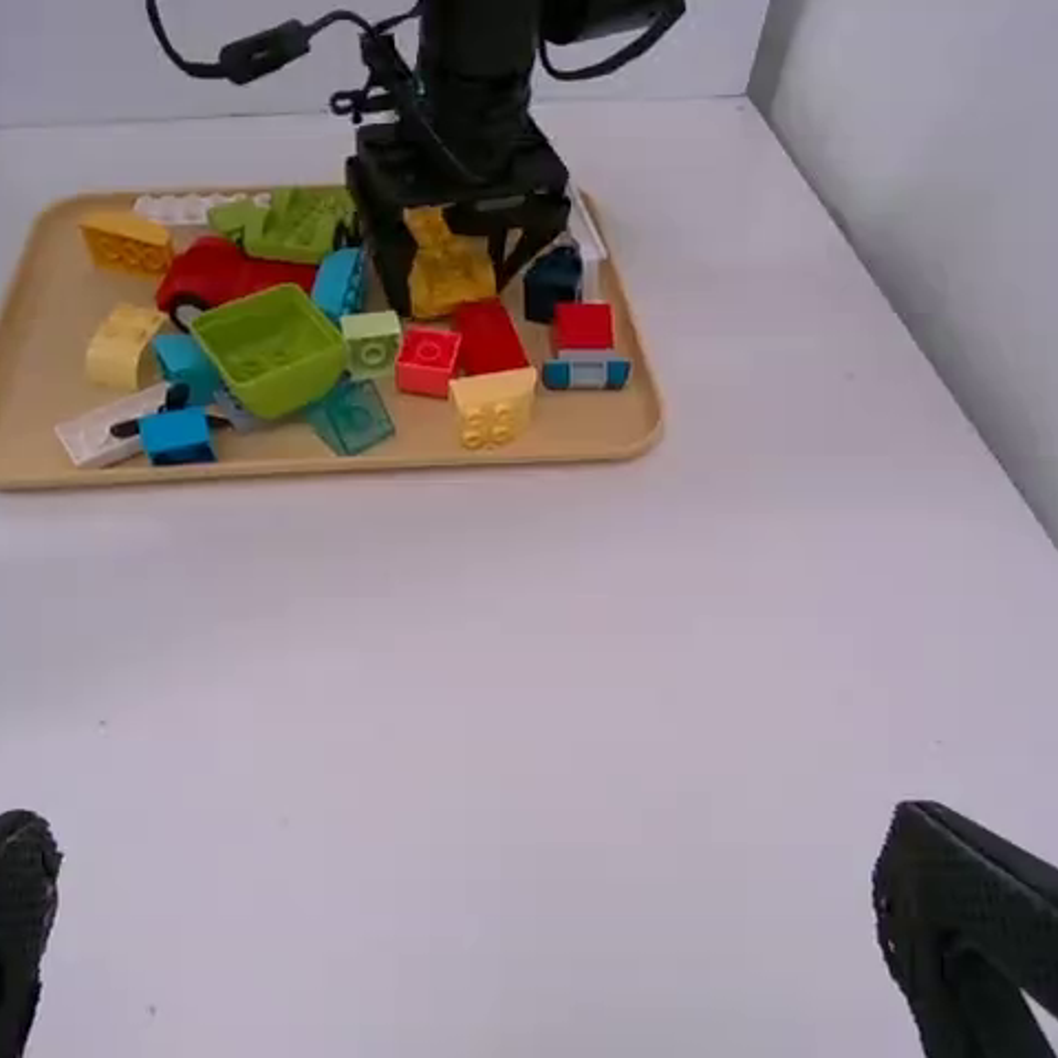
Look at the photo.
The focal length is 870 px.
Which direction of camera yaw, right or left, would bring the dark teal block at pixel (x=349, y=422) closer to the middle of the image?
Answer:
Left.
Would the dark teal block at pixel (x=349, y=422) be left of centre in a horizontally flipped copy of this image?
Answer:
No.
